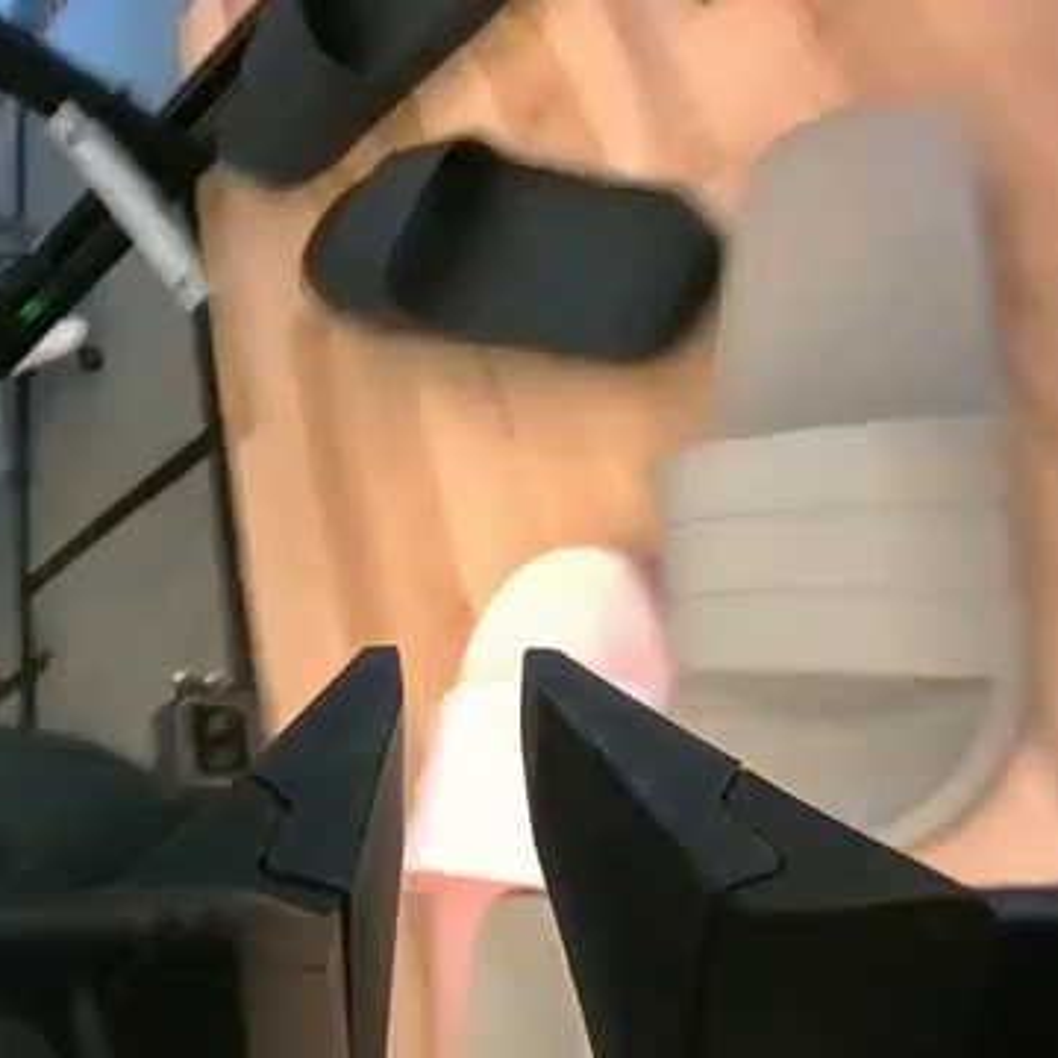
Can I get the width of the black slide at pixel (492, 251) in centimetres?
8.3
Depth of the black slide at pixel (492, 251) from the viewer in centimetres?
43.9
